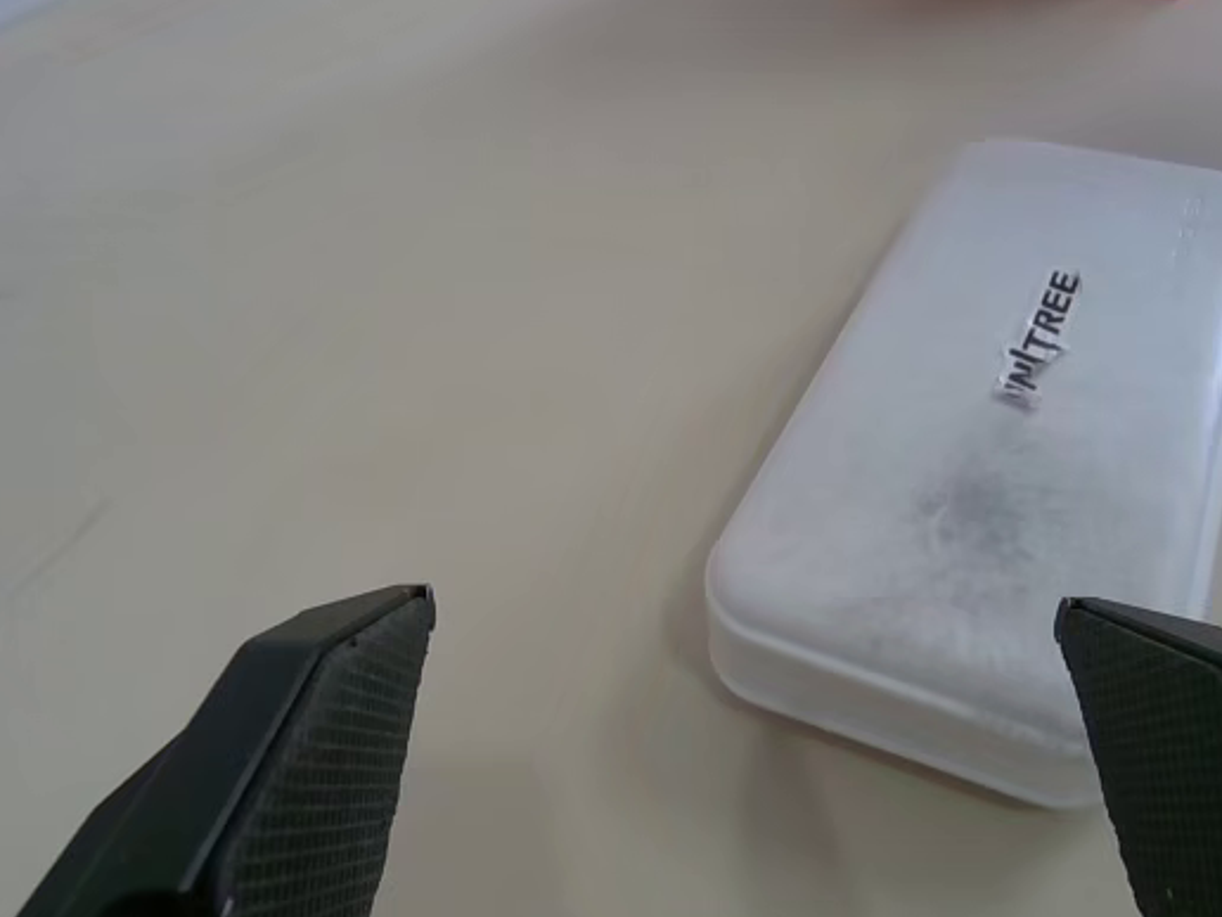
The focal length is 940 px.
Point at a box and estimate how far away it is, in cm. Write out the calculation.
Pixel: (1002, 477)
Edge pixels: (815, 377), (1220, 522)
Size in the image = sqrt((1220 - 815)**2 + (522 - 377)**2) = 430 px
True size ~ 7.2 cm
Depth = focal length * true size / size in the image = 940 * 7.2 / 430 = 15.7 cm
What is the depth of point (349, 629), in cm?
8.1
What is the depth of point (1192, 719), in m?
0.077
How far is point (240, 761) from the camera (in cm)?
6.3
